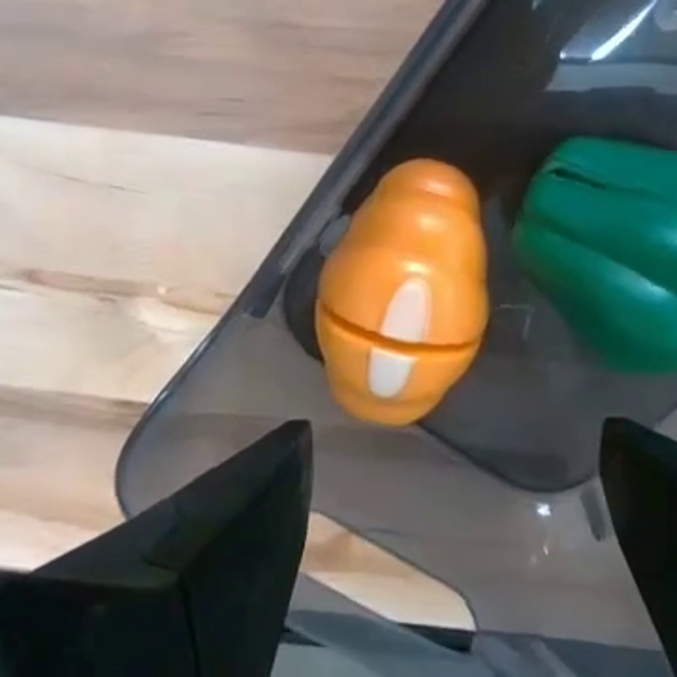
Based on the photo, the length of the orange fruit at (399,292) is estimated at 65 millimetres.
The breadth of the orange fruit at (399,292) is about 40 millimetres.
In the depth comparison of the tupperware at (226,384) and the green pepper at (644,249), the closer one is the green pepper.
